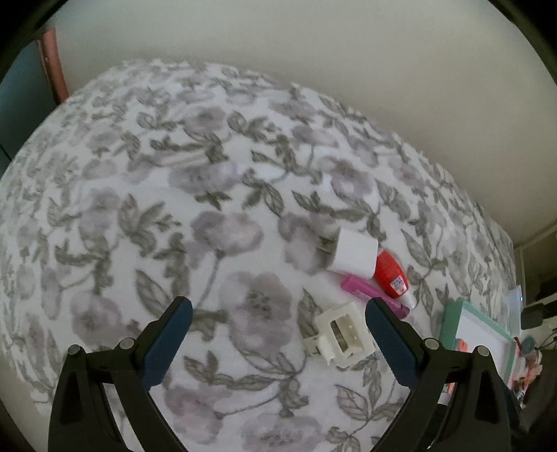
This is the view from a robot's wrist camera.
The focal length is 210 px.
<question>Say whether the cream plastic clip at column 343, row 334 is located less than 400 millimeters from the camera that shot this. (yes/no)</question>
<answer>yes</answer>
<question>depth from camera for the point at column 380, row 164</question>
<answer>about 278 millimeters</answer>
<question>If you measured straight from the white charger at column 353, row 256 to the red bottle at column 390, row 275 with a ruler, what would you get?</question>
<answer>about 50 millimeters</answer>
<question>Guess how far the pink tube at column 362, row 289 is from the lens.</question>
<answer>about 185 millimeters</answer>
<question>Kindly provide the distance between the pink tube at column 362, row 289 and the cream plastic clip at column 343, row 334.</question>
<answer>about 45 millimeters</answer>
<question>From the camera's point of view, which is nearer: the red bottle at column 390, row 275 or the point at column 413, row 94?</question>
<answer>the red bottle at column 390, row 275</answer>
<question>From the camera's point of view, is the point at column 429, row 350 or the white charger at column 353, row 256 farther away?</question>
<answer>the white charger at column 353, row 256</answer>
